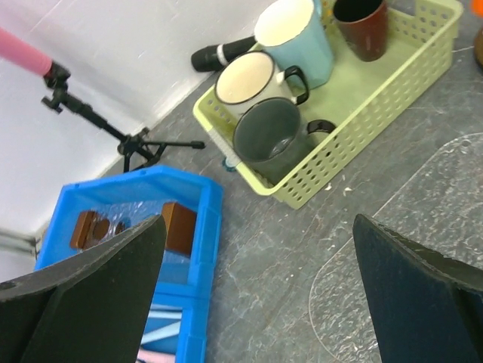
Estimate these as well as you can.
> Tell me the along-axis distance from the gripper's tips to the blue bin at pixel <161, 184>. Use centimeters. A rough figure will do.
19 centimeters.
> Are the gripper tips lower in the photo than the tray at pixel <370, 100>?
Yes.
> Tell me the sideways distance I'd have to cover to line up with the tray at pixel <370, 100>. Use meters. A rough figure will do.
Right by 0.12 meters.
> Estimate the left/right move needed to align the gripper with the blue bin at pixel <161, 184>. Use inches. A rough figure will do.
Left by 5 inches.
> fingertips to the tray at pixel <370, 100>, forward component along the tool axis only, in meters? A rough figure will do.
0.20 meters.
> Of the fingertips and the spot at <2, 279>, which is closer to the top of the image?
The fingertips.
